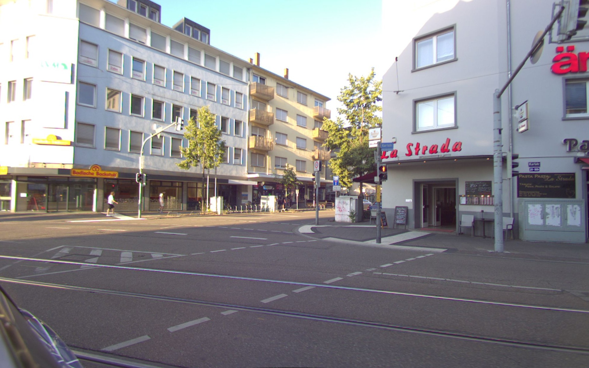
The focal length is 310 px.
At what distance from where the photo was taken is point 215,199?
1059 inches

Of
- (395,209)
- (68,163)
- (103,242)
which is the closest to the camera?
(103,242)

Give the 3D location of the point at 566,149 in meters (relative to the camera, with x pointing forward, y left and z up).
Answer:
(12.10, -10.92, 1.28)

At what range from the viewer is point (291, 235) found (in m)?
13.3

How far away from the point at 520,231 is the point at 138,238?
14.9m

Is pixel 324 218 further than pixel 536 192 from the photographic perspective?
Yes

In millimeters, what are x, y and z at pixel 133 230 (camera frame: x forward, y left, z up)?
(13874, 7087, -2085)

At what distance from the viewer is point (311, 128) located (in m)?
44.1

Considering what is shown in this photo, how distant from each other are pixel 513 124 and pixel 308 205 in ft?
103

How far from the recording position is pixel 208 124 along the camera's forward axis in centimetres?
2600

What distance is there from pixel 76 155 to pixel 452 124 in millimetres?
25388

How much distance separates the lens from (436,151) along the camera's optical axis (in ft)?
42.9

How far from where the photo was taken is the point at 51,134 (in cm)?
2217

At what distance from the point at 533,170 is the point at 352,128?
12.5m

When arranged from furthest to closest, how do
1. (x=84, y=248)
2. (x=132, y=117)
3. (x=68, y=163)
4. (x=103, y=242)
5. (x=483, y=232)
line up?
(x=132, y=117)
(x=68, y=163)
(x=483, y=232)
(x=103, y=242)
(x=84, y=248)

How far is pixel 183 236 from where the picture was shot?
469 inches

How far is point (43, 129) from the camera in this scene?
21.9 m

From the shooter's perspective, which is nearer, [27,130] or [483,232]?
[483,232]

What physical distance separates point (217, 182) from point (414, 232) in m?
20.4

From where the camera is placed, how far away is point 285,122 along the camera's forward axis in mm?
40144

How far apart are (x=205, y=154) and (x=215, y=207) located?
4535 mm

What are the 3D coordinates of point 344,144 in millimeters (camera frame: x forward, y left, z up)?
(22556, -3978, 2763)

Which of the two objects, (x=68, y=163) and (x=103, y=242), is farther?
(x=68, y=163)
